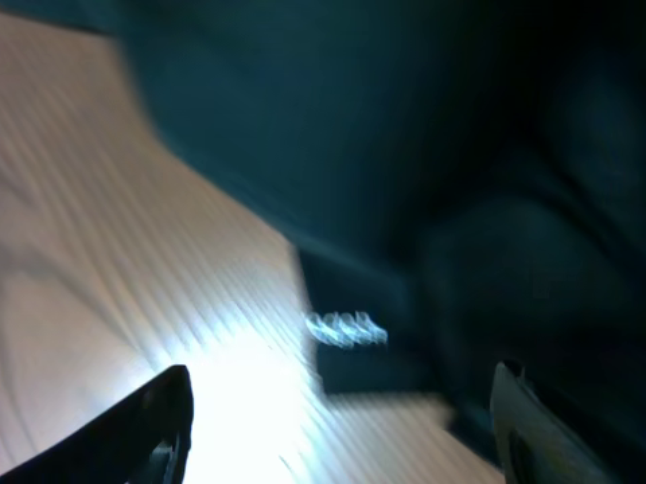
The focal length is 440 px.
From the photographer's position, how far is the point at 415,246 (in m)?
0.20

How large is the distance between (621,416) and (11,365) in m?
0.29

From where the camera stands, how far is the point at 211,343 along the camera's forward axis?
21.2 cm

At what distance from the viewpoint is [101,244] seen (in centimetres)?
23.4

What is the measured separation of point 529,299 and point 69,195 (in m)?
0.24

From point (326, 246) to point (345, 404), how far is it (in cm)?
7.1

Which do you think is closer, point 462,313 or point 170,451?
point 170,451

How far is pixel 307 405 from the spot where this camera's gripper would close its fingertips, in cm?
11.0

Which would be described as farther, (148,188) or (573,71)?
(148,188)

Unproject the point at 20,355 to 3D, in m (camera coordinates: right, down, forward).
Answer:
(-0.159, 0.060, 0.234)

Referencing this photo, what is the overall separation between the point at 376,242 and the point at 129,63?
171 millimetres

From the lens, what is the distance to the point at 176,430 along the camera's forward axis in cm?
8.9

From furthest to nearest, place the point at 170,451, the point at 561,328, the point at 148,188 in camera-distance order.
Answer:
1. the point at 148,188
2. the point at 561,328
3. the point at 170,451

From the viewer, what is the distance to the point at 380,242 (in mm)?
200

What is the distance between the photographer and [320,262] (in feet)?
0.67

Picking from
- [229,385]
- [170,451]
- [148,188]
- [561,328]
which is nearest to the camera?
[170,451]

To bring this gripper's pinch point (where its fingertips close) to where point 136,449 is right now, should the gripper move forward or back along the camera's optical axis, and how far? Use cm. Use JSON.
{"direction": "back", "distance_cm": 2.1}

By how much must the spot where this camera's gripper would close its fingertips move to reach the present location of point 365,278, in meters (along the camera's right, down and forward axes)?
(0.016, -0.018, 0.104)

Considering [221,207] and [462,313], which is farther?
[221,207]

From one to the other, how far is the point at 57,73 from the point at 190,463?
0.23 metres

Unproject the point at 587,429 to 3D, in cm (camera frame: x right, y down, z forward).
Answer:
(4.2, 3.0, 6.7)

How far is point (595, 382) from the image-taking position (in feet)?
0.56

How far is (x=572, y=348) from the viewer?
17.4 centimetres

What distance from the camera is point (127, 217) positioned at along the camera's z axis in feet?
0.77

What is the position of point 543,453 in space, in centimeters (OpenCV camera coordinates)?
(3.5, 3.4, 6.9)

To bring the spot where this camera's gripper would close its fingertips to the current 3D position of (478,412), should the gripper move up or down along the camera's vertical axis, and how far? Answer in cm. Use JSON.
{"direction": "down", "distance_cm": 3.6}
